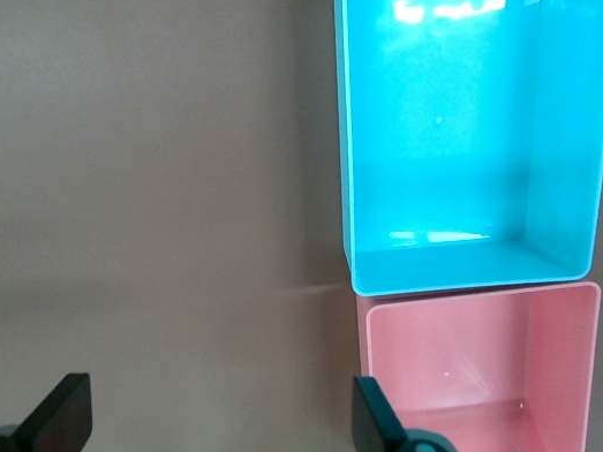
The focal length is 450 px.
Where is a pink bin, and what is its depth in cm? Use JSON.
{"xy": [487, 369], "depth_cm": 58.2}
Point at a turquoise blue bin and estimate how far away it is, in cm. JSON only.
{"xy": [479, 50], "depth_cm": 47.7}
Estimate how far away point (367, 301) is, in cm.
48.1
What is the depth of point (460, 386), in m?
0.59
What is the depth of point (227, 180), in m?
0.52
